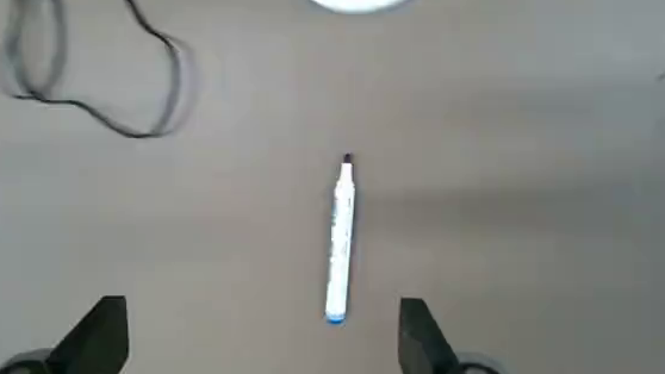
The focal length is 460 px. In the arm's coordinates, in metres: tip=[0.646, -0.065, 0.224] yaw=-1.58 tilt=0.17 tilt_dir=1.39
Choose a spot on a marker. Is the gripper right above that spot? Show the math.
Marker: pixel (340, 260)
Going straight down, the gripper lands at: (329, 190)
Offset right in the image ≈ 0.009 m
Offset up in the image ≈ -0.054 m
Image right, in the arm's axes = (cos(yaw), sin(yaw)) = (cos(-1.58), sin(-1.58)) = (-0.009, -1.000)
Image up, in the arm's axes = (-sin(yaw), cos(yaw)) = (1.000, -0.009)
Move = offset right * image right + offset up * image up = 0.009 * (-0.009, -1.000) + (-0.054) * (1.000, -0.009) = (-0.054, -0.009) m
Goal = tip + move = (0.646, -0.065) + (-0.054, -0.009) = (0.592, -0.074) m
Length of the move = sqrt((-0.054)^2 + (-0.009)^2) = 0.055 m
Lined up (within 0.02 m)? 0.055 >= 0.02, so no
